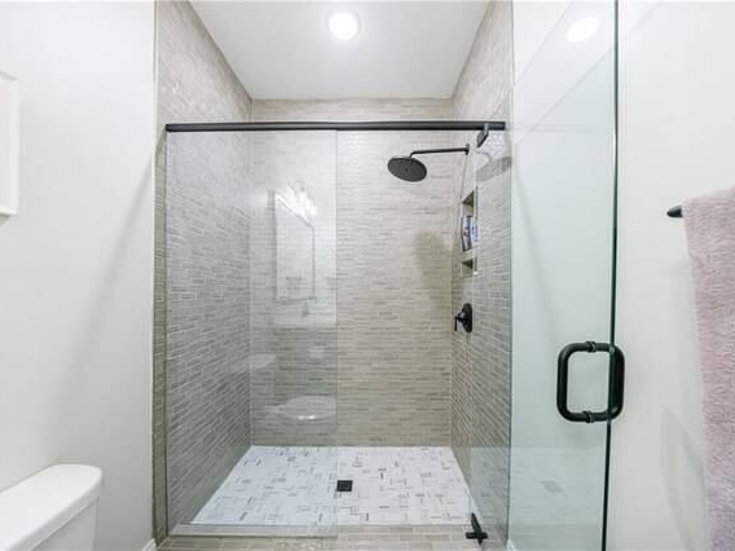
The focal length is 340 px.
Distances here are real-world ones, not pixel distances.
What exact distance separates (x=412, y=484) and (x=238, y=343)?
1409 millimetres

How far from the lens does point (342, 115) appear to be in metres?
2.82

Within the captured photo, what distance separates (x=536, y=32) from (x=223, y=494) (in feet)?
8.70

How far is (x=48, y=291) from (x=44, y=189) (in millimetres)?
310

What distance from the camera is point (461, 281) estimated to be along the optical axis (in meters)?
2.42

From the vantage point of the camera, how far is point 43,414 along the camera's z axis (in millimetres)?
990

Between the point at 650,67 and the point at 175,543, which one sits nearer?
the point at 650,67

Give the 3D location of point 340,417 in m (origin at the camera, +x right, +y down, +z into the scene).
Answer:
(-0.21, 1.12, 2.70)

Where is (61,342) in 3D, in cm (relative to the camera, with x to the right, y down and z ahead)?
(-98, 21, 106)

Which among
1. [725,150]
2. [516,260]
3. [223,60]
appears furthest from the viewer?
[223,60]

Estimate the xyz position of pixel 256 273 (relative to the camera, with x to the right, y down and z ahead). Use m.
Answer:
(-0.63, -0.01, 1.90)

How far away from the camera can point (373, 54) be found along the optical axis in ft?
7.43

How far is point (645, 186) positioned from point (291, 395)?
174 centimetres

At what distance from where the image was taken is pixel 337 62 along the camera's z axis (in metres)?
2.34

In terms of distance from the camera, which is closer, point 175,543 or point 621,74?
point 621,74

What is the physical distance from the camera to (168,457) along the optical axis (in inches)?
63.4

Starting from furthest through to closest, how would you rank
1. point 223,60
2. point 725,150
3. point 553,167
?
point 223,60 > point 553,167 > point 725,150

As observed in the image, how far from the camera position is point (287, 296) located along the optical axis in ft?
6.17

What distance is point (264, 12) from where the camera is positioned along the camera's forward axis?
191 centimetres

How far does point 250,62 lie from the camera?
2.35 m

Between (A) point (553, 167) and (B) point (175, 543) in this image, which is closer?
(A) point (553, 167)

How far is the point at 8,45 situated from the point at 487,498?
245 centimetres

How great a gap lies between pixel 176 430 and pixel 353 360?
135cm
